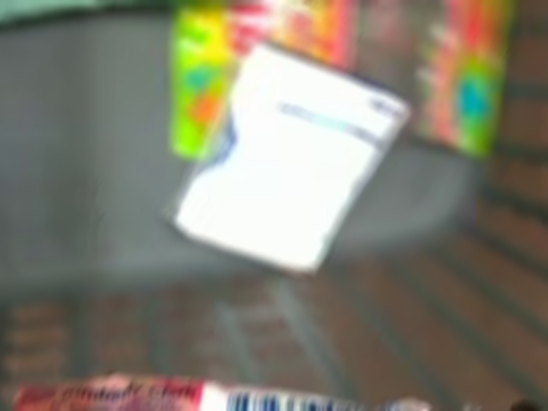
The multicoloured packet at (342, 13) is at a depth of 338 millimeters.
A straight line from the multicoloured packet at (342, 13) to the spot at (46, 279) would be 208 millimeters long.
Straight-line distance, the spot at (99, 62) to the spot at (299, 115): 107 millimeters.
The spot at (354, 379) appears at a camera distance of 305 millimeters.
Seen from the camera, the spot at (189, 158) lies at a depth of 366 millimeters.
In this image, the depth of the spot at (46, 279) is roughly 355 millimeters.
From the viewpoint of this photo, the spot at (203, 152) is 366 millimeters away.
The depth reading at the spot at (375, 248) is 404 millimeters.
